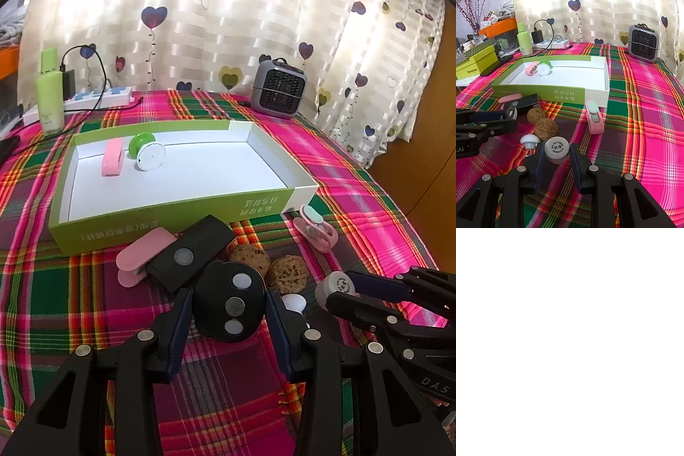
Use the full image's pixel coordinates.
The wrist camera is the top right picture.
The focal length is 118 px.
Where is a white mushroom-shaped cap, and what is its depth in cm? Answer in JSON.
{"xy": [530, 140], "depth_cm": 13.8}
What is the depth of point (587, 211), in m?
0.09
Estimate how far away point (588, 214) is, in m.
0.09
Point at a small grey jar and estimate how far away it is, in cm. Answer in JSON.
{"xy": [557, 148], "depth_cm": 11.9}
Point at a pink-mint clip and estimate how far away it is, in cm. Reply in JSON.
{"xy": [594, 118], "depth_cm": 15.0}
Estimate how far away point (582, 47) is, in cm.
42.9
